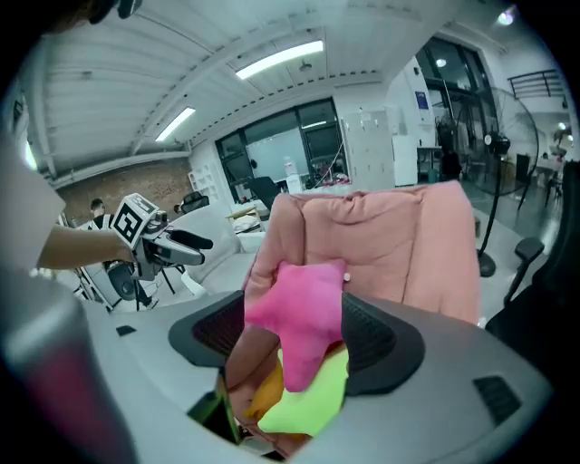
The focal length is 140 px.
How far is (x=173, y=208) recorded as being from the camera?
9.995 ft

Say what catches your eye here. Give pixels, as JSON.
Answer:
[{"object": "pink star pillow", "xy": [299, 309]}, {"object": "green star pillow", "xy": [313, 400]}, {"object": "orange pillow", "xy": [264, 394]}]

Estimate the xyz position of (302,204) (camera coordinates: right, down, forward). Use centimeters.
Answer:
(3.6, -9.0, 51.7)

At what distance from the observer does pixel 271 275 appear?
0.46 m

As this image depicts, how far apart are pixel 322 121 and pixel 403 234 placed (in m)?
3.52

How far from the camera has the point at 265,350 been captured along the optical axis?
34.1 centimetres

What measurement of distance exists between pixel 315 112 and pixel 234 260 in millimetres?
3565

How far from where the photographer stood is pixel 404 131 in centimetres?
195.1

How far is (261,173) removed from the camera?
3658 mm

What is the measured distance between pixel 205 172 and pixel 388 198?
4.40 m

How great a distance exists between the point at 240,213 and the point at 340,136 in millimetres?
2916

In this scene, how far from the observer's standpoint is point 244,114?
2.73 metres

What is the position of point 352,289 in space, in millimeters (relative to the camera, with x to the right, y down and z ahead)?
(191, 200, 401)

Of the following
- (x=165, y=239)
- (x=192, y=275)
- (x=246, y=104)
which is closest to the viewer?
(x=165, y=239)

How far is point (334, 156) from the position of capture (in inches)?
118.69

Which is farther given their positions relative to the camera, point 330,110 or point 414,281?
point 330,110

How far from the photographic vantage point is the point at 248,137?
3278mm
